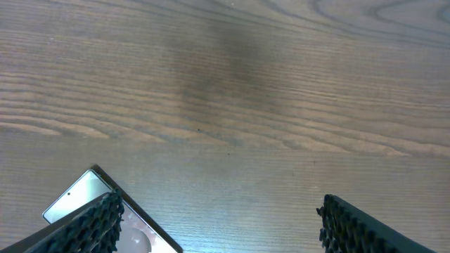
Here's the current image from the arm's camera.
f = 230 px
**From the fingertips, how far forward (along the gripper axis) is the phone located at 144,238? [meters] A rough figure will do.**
0.12

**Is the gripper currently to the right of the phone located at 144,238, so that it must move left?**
Yes.

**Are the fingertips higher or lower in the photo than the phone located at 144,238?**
Higher.

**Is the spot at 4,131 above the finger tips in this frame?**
Yes.

